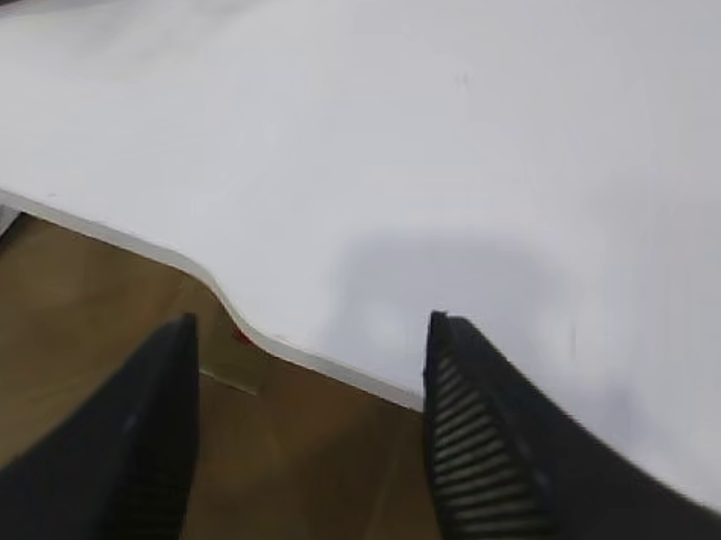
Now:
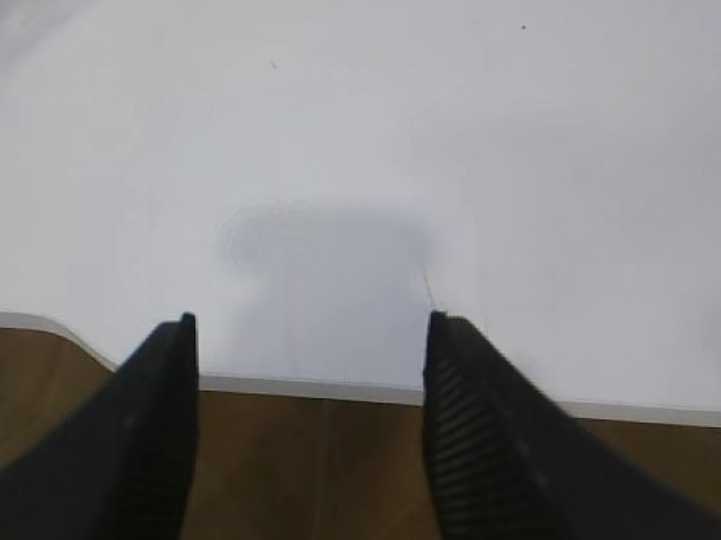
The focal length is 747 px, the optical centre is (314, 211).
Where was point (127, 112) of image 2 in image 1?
[316, 91]
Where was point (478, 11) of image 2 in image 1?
[698, 77]
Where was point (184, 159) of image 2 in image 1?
[357, 150]
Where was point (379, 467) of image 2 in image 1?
hidden
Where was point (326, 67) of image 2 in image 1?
[520, 96]
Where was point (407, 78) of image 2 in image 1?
[602, 127]
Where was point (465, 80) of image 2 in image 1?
[665, 144]
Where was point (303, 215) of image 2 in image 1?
[460, 236]
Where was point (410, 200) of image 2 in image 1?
[574, 251]
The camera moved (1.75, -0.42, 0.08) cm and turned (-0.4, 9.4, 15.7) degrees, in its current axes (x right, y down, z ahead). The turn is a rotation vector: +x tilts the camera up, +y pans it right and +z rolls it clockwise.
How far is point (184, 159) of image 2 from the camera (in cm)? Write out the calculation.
In image 1: (357, 150)
Lens distortion: small
With the camera's turn undone = (357, 150) rotated by (0.4, -9.4, -15.7) degrees = (217, 152)
Parallax in x = 217 - 184 = 33 px
Pixels from centre = 217 - 314 = -97 px
Depth = (focal length * move right - pixels from centre * move ahead) / parallax = (747 * 1.75 - (-97) * 0.08) / 33 = (1307.25 - (-7.76)) / 33 = 1315.01 / 33 = 39.8 cm
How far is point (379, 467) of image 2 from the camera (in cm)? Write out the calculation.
In image 1: hidden, so can't triangulate
Depth ~ 115.5 cm
